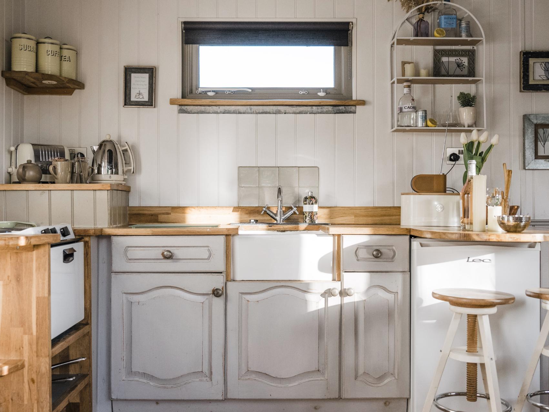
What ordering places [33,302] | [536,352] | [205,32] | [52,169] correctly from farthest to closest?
1. [205,32]
2. [52,169]
3. [536,352]
4. [33,302]

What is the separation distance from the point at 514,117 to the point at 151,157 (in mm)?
2147

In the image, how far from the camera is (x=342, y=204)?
2555mm

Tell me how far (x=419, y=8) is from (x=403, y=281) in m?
1.60

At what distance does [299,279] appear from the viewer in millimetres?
1989

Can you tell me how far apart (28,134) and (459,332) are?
97.9 inches

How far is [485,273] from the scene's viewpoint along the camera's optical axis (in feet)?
6.15

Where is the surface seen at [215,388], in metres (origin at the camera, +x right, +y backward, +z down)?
(-0.27, -1.95, 0.83)

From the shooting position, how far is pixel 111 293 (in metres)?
1.95

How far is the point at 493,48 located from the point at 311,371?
2114 mm

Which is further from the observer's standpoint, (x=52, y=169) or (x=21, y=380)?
(x=52, y=169)

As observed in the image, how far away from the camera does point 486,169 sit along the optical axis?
2.56 m

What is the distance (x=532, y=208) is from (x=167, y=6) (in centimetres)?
244

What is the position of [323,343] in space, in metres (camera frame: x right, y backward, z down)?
(0.22, -1.96, 0.63)

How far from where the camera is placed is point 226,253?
1.97 meters

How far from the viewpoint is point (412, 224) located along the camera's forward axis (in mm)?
2211

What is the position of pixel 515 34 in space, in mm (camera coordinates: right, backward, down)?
(1424, -2586, -1009)

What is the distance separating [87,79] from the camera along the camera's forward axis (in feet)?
8.17

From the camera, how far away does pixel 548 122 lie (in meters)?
2.57

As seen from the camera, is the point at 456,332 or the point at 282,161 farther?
the point at 282,161

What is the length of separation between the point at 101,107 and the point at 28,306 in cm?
142

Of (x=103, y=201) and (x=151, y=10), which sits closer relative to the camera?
(x=103, y=201)

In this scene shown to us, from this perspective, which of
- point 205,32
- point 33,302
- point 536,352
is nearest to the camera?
point 33,302
